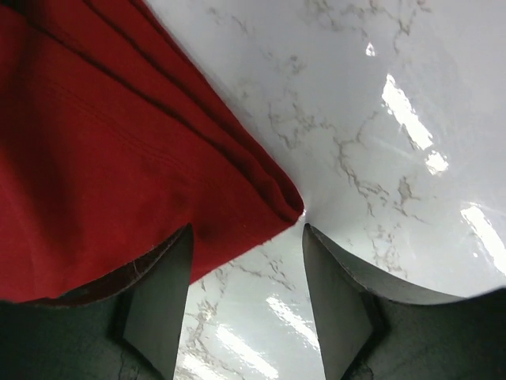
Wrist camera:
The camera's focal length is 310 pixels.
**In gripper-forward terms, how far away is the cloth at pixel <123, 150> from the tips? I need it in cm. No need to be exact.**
2 centimeters

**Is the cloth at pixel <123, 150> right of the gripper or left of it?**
left

